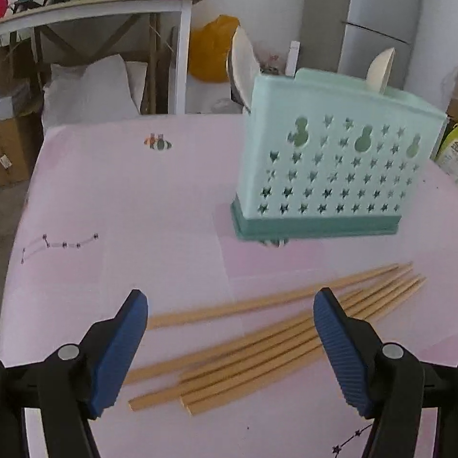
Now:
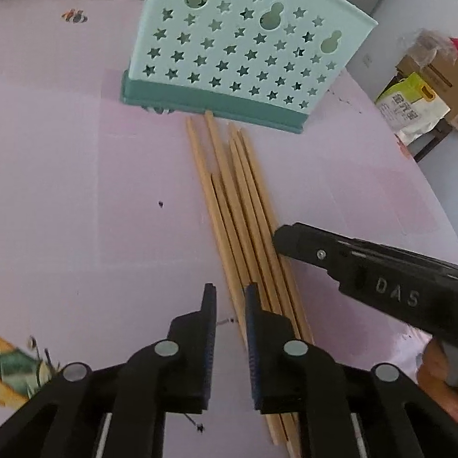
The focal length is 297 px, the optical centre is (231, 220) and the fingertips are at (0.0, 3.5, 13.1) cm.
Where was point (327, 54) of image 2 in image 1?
[411, 159]
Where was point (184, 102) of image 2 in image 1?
[296, 231]
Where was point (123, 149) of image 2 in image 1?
[258, 289]
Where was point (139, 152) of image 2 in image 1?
[272, 290]
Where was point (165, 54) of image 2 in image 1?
[276, 192]
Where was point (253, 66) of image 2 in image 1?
[353, 187]
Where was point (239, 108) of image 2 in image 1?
[344, 226]
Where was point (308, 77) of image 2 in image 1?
[398, 184]
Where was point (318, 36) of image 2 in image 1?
[402, 145]
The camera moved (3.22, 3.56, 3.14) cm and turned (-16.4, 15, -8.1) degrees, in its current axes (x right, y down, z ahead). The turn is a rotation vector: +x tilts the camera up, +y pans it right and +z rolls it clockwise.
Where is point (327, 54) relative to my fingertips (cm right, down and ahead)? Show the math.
Match in image 1: (411, 159)
Lens distortion: too large to triangulate
Estimated depth ≈ 21.5 cm
Right of the camera ≈ 8.1 cm
Down from the camera ≈ -14.1 cm
From the fingertips = (right, down, depth) - fingertips = (8.1, -14.1, 21.5) - (0.0, 3.5, 13.1) = (8.1, -17.6, 8.4) cm
Is that point where the fingertips would close? no
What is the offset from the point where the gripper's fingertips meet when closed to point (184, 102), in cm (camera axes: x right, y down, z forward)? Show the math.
Match in image 1: (296, 231)
Lens distortion: too large to triangulate
Estimated depth ≈ 23.3 cm
Right of the camera ≈ -4.0 cm
Down from the camera ≈ -9.8 cm
From the fingertips = (right, down, depth) - fingertips = (-4.0, -9.8, 23.3) - (0.0, 3.5, 13.1) = (-4.0, -13.3, 10.2) cm
Is that point where the fingertips would close? no
